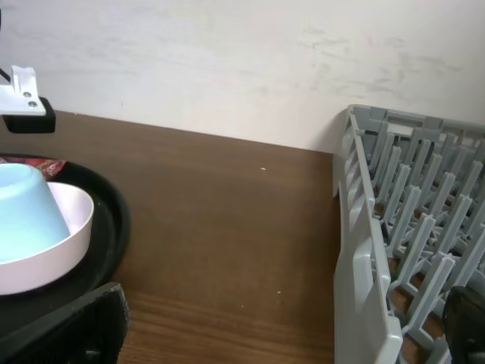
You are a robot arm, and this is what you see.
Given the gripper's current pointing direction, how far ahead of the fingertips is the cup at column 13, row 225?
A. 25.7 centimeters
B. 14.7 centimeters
B

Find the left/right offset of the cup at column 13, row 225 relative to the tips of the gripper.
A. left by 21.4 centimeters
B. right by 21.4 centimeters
A

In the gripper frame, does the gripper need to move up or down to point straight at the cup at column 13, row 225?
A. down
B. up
A

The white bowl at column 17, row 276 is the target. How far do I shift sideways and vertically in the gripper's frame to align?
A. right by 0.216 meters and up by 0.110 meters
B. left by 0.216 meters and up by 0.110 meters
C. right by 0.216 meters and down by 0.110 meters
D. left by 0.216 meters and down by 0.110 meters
D

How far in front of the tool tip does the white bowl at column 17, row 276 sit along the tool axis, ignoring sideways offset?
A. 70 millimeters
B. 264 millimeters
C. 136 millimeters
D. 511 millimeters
C

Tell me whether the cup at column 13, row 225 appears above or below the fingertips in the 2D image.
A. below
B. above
B

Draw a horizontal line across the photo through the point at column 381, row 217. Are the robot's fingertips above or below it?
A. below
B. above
A

